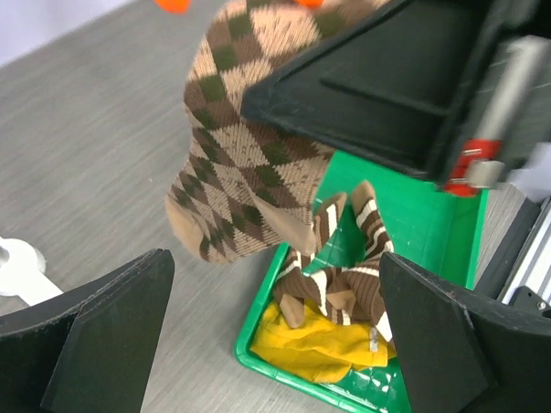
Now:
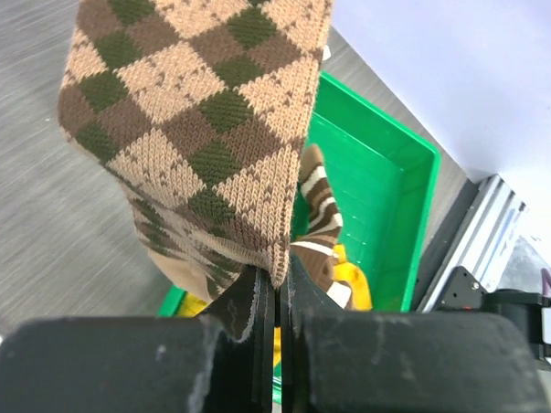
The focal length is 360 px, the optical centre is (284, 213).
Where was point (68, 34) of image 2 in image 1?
[163, 112]
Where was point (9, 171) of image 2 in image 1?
[127, 222]
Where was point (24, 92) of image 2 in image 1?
[134, 161]
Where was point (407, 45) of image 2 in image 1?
hidden
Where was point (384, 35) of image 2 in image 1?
hidden
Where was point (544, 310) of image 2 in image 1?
out of view
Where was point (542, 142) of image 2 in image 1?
out of view
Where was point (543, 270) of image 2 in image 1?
out of view
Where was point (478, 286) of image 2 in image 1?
[545, 305]
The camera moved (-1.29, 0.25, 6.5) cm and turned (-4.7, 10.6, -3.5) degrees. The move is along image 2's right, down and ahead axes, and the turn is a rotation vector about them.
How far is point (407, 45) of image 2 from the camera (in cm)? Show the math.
In image 1: hidden, so can't triangulate
Estimated depth: about 55.7 cm
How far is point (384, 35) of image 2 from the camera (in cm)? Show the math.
In image 1: hidden, so can't triangulate
Estimated depth: about 56.3 cm
